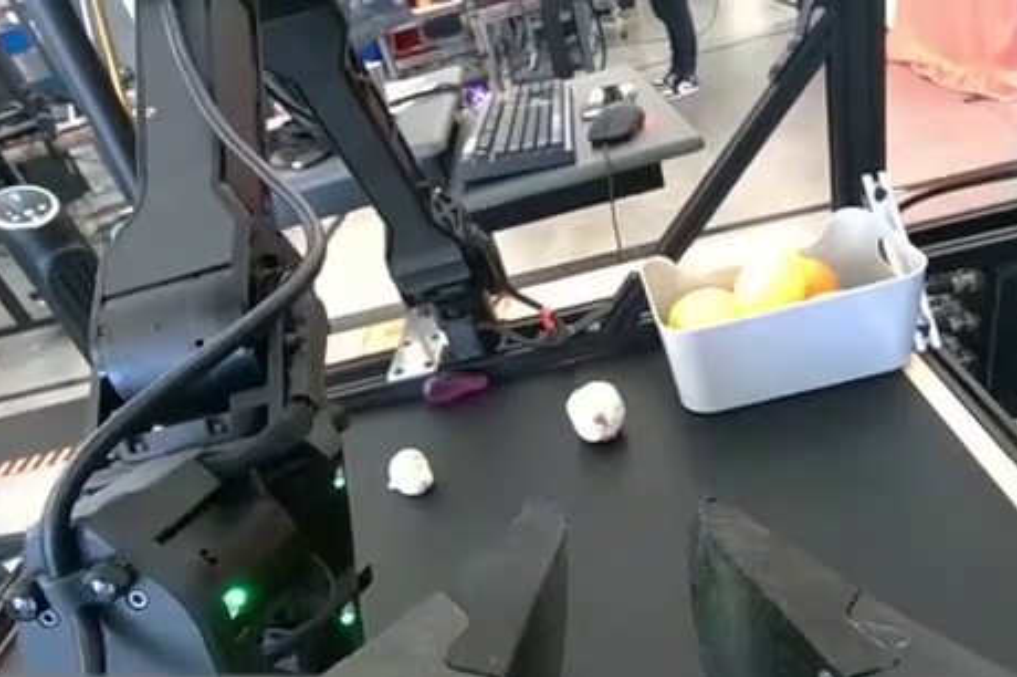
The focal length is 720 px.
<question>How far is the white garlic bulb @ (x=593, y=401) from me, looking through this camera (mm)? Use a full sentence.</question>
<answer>The depth of the white garlic bulb @ (x=593, y=401) is 545 mm.</answer>
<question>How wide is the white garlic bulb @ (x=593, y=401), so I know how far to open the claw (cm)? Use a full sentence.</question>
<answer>The physical width of the white garlic bulb @ (x=593, y=401) comes out to 4.0 cm.</answer>
